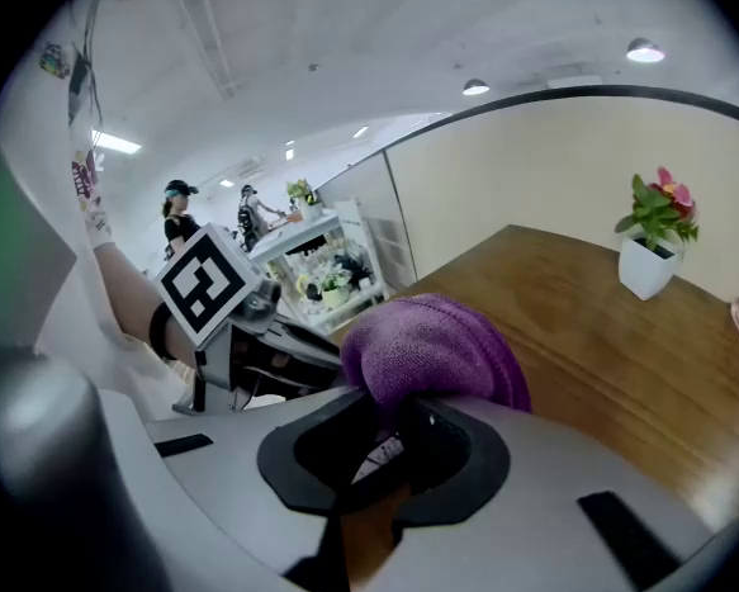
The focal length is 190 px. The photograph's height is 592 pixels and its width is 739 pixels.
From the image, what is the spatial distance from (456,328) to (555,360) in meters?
0.142

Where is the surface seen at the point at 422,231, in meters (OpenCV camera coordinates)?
(0.210, -0.259, 0.715)

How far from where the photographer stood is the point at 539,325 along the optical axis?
0.161 m

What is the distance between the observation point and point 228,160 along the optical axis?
9.373 ft

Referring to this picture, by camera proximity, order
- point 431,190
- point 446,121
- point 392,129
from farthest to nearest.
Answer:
point 392,129
point 431,190
point 446,121

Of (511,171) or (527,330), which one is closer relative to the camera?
(527,330)

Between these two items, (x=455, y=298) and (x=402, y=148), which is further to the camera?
(x=402, y=148)

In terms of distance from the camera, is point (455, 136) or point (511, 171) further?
point (455, 136)

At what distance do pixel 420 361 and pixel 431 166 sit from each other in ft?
1.981

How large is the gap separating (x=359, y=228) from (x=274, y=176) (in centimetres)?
473.1

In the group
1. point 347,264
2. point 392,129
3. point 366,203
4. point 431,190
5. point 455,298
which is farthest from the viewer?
point 392,129

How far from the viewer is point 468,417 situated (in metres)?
0.062

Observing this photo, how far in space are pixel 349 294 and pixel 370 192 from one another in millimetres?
565

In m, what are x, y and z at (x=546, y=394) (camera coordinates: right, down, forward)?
(0.146, 0.085, 0.110)

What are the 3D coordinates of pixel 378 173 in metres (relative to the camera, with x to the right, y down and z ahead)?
(0.032, -0.560, 0.775)

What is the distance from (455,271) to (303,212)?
156.8cm

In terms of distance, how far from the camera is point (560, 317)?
15.3 centimetres

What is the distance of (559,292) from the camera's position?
17.7 cm

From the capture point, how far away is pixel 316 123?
3.143 meters

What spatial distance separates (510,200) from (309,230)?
3.604 feet

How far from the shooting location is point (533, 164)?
240 millimetres

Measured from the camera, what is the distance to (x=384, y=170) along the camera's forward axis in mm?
722

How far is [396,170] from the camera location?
2.138ft
